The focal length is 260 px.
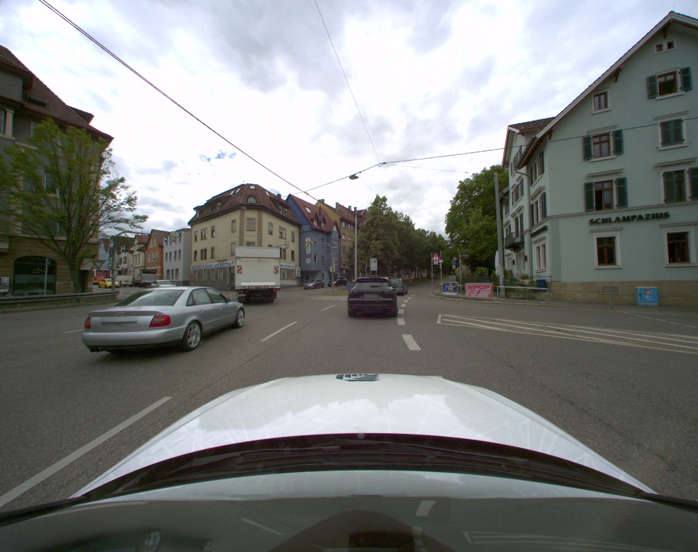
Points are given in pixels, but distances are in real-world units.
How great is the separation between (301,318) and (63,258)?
17997mm

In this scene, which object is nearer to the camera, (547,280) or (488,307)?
(488,307)

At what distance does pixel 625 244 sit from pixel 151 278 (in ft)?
201

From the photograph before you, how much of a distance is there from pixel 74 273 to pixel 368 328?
20.9 m

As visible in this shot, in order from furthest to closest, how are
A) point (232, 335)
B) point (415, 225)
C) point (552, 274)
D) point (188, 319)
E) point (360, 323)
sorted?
point (415, 225)
point (552, 274)
point (360, 323)
point (232, 335)
point (188, 319)

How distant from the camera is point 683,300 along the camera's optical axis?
14.8 meters

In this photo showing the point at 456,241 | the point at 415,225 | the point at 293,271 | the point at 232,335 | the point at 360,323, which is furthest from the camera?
the point at 415,225

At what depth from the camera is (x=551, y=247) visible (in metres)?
17.6

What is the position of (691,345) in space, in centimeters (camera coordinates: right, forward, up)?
(780, 604, -162)

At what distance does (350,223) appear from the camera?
196ft

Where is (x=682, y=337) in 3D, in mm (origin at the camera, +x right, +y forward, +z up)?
(8732, 6940, -1642)

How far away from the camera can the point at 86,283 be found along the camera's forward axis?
73.2 feet

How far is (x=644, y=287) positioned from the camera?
49.9 ft

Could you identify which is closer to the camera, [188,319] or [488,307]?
[188,319]

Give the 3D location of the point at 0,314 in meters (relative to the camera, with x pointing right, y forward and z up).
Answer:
(-15.93, 11.77, -1.78)

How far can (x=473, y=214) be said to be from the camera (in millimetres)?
37306

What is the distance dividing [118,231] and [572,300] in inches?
1287

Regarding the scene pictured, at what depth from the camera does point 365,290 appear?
9.38 meters

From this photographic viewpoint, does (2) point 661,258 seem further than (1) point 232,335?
Yes

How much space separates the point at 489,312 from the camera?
12.1 meters

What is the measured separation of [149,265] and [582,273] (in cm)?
6961

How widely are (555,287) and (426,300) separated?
832 cm

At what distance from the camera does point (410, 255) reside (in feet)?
139
